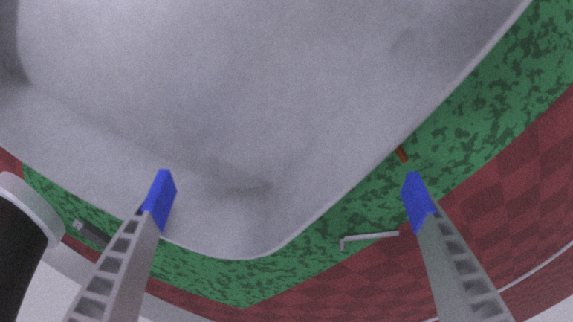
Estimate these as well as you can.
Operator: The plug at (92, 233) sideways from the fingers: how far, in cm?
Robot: left: 16.4cm
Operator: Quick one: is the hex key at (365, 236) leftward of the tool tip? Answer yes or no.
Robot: no
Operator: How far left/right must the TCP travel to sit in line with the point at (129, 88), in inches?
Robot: left: 2.7in
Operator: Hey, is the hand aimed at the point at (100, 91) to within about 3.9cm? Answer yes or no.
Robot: no
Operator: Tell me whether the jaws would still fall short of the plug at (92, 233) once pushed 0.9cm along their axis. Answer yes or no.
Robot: yes
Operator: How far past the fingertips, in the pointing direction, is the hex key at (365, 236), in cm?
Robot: 1.7cm
